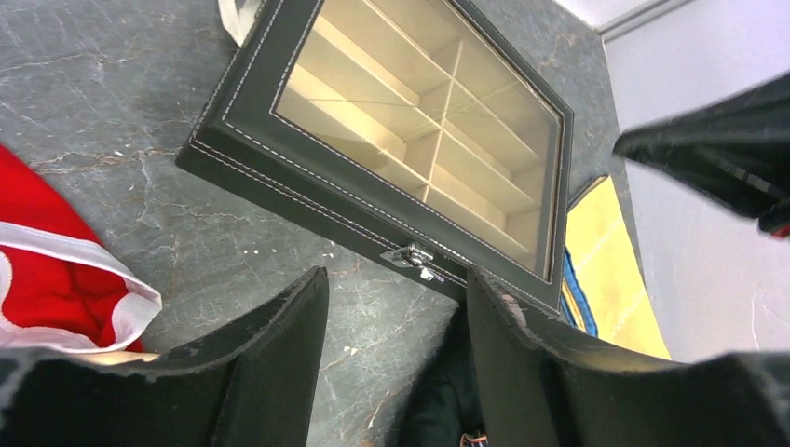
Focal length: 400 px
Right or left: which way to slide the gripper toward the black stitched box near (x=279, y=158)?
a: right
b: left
b: left

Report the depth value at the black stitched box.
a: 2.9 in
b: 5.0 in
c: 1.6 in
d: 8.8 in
d: 8.8 in

